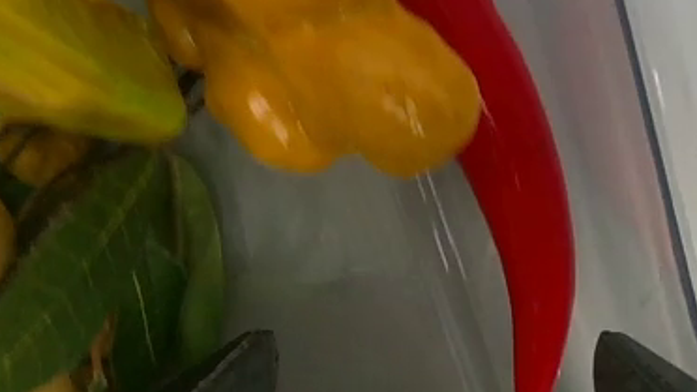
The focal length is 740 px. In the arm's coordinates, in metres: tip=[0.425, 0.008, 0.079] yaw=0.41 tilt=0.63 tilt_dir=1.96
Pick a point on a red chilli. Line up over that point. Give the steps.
Red chilli: at (499, 152)
Going straight down, the gripper lands at: (430, 263)
Offset right in the picture ≈ 0.016 m
Offset up in the picture ≈ 0.036 m
Picture right, in the arm's axes = (cos(yaw), sin(yaw)) = (cos(0.41), sin(0.41)) = (0.917, 0.399)
Picture up, in the arm's axes = (-sin(yaw), cos(yaw)) = (-0.399, 0.917)
Move = offset right · picture right + offset up · picture up = 0.016 · (0.917, 0.399) + 0.036 · (-0.399, 0.917) = (0.000, 0.039) m
New position = tip + move = (0.425, 0.008) + (0.000, 0.039) = (0.425, 0.047) m
Distance to move = √(0.000² + 0.039²) = 0.039 m
Lined up already (within 0.02 m)? 0.039 ≥ 0.02, so no
